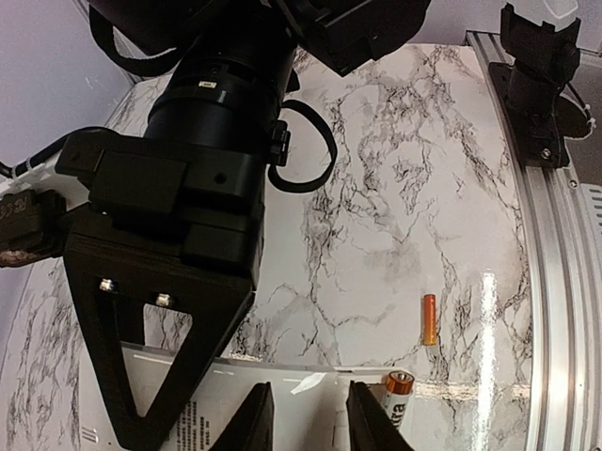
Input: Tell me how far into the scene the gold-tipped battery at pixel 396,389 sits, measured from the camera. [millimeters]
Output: ~107 mm
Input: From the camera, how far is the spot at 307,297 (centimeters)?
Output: ~28.6 cm
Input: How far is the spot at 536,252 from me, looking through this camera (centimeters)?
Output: ~24.9 cm
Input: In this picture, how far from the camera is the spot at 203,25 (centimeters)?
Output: ~10.4 cm
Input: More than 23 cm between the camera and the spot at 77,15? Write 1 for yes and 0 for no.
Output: 1
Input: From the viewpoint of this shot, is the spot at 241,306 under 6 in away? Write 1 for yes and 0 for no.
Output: 1
